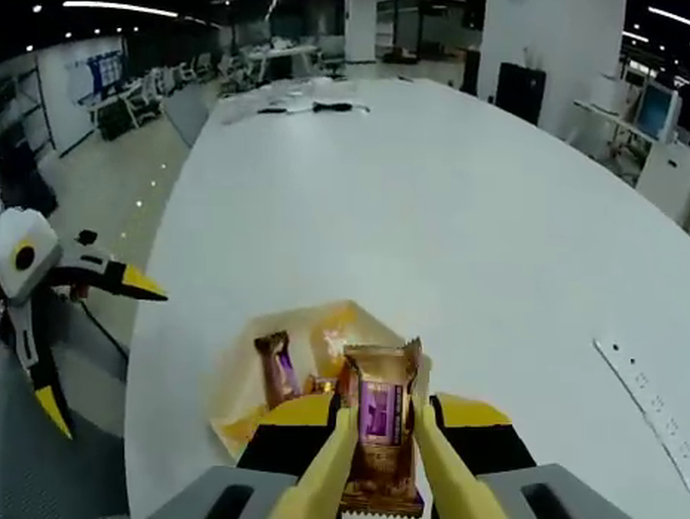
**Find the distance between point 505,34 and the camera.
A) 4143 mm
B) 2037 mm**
B

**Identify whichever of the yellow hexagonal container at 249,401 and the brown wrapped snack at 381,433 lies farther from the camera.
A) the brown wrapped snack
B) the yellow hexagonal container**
B

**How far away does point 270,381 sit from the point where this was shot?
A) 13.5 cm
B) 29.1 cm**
B

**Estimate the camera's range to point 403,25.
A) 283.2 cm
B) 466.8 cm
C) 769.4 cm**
B

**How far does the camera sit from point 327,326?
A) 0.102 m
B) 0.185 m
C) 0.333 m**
C

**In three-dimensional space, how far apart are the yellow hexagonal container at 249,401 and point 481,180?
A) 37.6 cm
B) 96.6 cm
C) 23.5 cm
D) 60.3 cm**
D

